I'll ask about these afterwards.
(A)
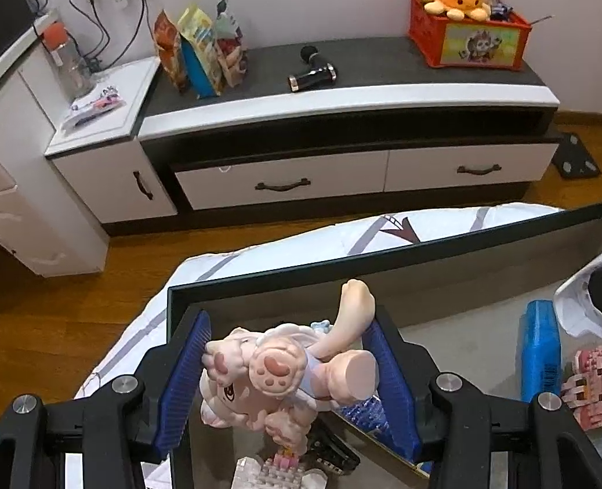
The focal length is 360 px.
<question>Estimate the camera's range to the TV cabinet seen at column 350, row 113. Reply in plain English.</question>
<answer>Depth: 31.3 in.</answer>
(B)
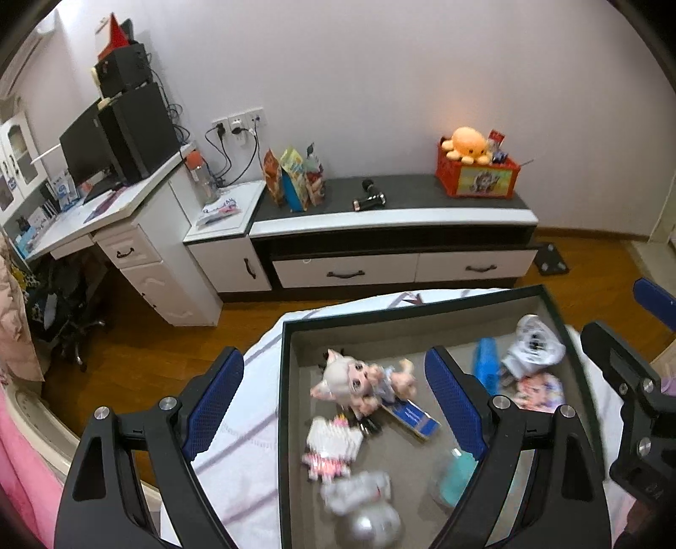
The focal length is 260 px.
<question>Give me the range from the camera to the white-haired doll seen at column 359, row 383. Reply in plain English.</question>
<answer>Its depth is about 7.7 in.</answer>
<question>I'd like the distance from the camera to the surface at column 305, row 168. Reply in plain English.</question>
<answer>The camera is 35.8 in from the surface at column 305, row 168.</answer>
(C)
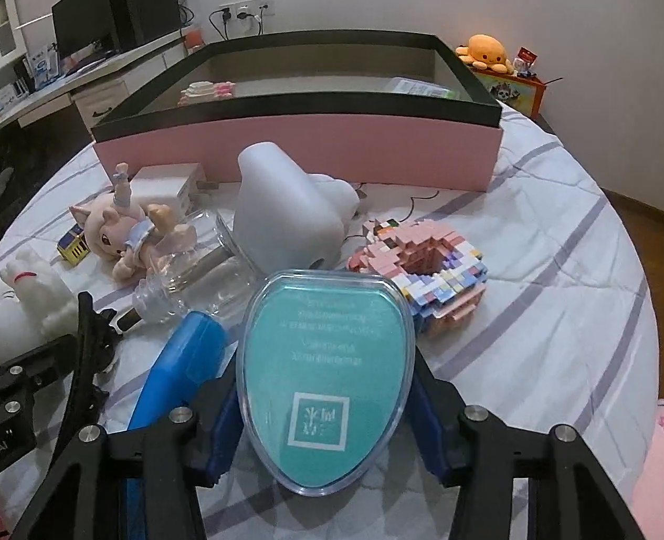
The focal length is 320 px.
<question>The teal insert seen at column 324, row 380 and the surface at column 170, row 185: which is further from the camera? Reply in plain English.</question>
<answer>The surface at column 170, row 185 is the farther one.</answer>
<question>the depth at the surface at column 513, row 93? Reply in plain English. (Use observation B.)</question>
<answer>The surface at column 513, row 93 sits about 28.1 in away.</answer>
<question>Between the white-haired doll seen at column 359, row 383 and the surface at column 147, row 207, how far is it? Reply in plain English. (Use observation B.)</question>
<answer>My estimate is 36.0 in.</answer>
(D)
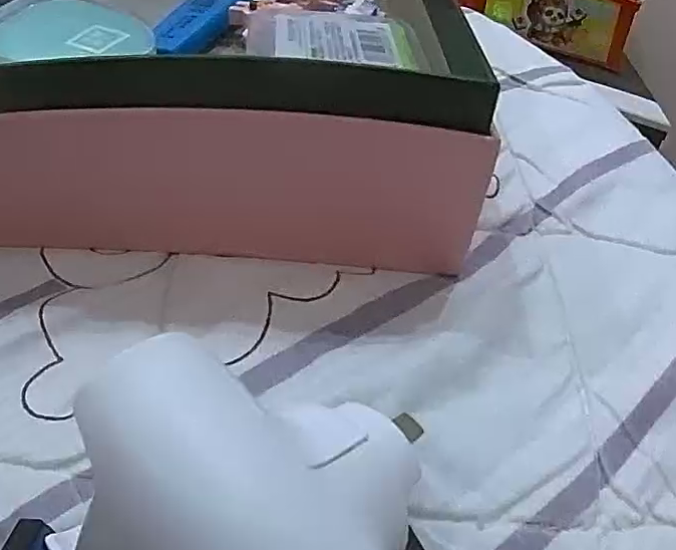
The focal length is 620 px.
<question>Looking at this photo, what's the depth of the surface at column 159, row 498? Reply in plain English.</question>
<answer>2.7 in.</answer>
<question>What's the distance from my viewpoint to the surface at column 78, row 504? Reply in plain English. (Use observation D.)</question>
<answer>The surface at column 78, row 504 sits about 4.4 in away.</answer>
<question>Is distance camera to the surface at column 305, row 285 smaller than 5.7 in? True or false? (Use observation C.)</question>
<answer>true</answer>
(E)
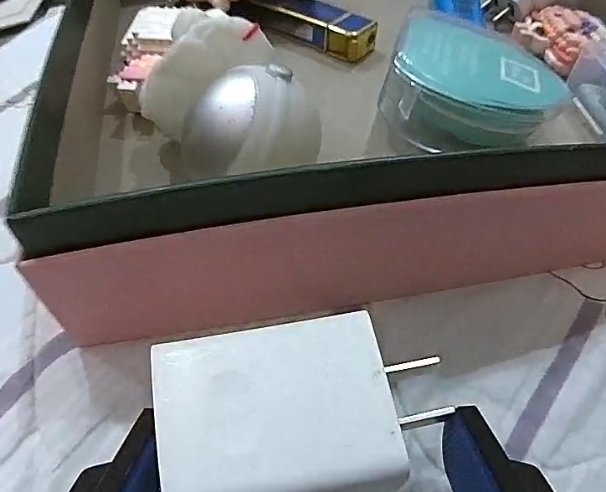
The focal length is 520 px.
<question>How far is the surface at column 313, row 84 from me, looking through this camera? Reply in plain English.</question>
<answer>8.5 in from the camera.</answer>
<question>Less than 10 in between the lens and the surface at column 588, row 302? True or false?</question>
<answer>true</answer>
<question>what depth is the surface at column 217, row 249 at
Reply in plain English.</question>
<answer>4.8 in.</answer>
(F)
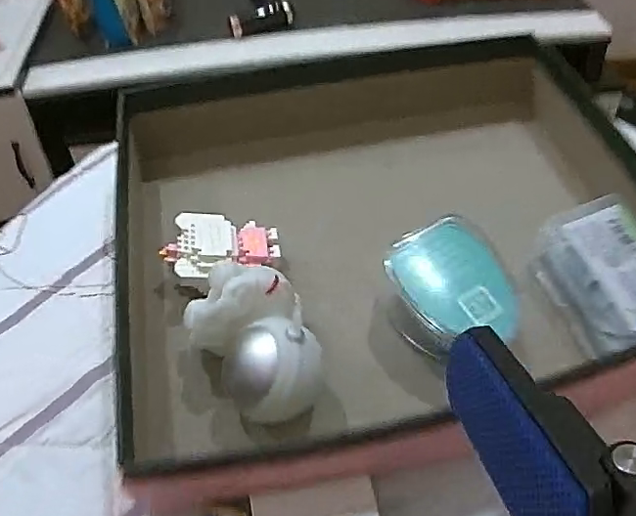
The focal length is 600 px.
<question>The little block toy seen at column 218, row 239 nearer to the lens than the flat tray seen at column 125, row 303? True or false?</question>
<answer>false</answer>
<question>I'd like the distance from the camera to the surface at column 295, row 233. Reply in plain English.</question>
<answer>I'd say 13.3 in.</answer>
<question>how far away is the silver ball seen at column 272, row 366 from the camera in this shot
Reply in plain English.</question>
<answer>Estimated at 9.4 in.</answer>
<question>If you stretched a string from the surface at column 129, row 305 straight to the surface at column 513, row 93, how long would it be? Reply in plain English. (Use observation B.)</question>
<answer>My estimate is 97.0 in.</answer>
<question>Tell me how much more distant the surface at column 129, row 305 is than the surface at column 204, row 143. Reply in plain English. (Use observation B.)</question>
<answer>14.7 in.</answer>
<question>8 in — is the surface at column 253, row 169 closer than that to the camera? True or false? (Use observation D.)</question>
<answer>true</answer>
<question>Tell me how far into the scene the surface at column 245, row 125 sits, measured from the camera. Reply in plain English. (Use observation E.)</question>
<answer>5.6 in, roughly.</answer>
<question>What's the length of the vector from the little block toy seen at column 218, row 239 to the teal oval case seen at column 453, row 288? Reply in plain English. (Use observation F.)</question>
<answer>Approximately 4.6 in.</answer>
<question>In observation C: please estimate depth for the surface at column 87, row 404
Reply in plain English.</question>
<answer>Roughly 4.0 in.</answer>
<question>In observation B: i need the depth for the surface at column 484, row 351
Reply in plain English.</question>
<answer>Somewhere near 8.6 in.</answer>
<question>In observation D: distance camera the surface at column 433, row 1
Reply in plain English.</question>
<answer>Roughly 7.6 in from the viewpoint.</answer>
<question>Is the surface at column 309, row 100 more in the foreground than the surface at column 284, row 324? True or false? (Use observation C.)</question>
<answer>false</answer>
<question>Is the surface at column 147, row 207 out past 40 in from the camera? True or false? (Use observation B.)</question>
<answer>false</answer>
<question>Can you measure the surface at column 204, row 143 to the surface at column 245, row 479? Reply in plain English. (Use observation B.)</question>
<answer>I get 48.9 in.</answer>
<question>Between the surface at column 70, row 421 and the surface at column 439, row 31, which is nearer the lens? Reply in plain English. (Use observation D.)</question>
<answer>The closer one is the surface at column 70, row 421.</answer>
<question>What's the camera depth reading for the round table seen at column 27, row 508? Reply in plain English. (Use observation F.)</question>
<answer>The round table seen at column 27, row 508 sits about 9.2 in away.</answer>
